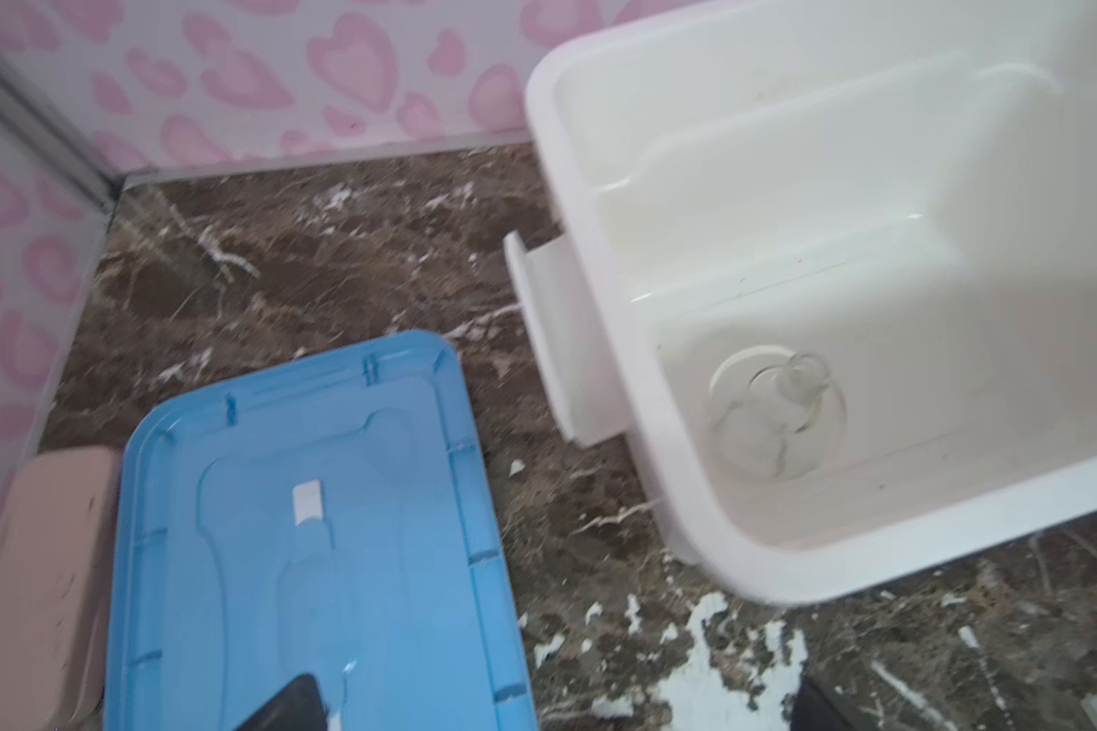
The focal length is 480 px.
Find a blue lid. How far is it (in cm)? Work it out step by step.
Location: (310, 552)
Edges: (113, 592), (511, 595)
Size in pixels = sqrt((511 - 113)**2 + (595 - 592)**2) = 398 px
True size ~ 25.8 cm
Distance from the camera = focal length * true size / size in pixels = 480 * 25.8 / 398 = 31.1 cm
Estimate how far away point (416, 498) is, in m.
0.326
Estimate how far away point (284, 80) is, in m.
0.417
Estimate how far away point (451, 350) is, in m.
0.352
